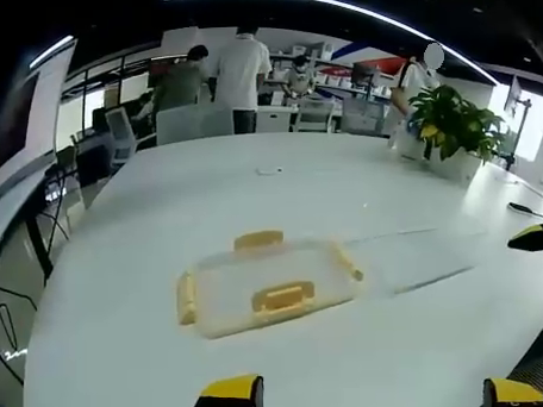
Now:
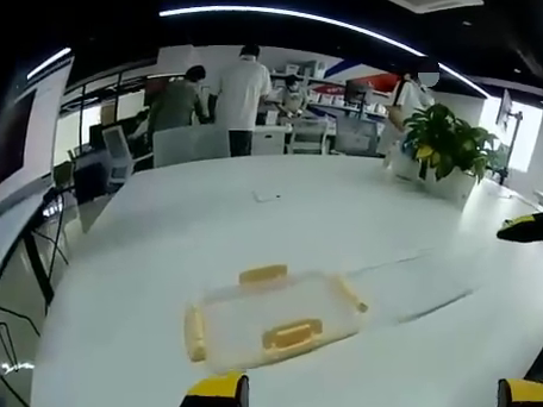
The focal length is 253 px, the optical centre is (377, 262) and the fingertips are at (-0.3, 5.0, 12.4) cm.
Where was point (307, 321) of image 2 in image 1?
[299, 284]
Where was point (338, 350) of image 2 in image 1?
[332, 316]
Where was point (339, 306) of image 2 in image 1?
[335, 273]
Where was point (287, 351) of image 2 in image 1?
[277, 314]
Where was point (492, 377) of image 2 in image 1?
[487, 359]
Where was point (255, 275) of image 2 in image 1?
[250, 240]
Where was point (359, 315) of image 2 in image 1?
[354, 283]
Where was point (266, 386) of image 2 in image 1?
[257, 351]
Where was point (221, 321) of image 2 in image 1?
[213, 285]
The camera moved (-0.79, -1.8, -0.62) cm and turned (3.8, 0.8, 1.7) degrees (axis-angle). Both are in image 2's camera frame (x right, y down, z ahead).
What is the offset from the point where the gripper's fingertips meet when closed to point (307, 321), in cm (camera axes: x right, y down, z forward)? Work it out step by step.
In image 1: (299, 284)
Lens distortion: too large to triangulate
Depth ≈ 22.0 cm
Right of the camera ≈ -6.3 cm
Down from the camera ≈ 5.4 cm
Offset = (right, down, depth) - fingertips = (-6.3, 5.4, 22.0) - (-0.3, 5.0, 12.4) = (-6.0, 0.4, 9.6) cm
Would closing now pinch that exact spot? no
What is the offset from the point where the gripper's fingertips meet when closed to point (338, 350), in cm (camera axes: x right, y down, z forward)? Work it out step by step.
In image 1: (332, 316)
Lens distortion: too large to triangulate
Depth ≈ 24.2 cm
Right of the camera ≈ -3.9 cm
Down from the camera ≈ 8.8 cm
Offset = (right, down, depth) - fingertips = (-3.9, 8.8, 24.2) - (-0.3, 5.0, 12.4) = (-3.6, 3.8, 11.8) cm
Would closing now pinch that exact spot? no
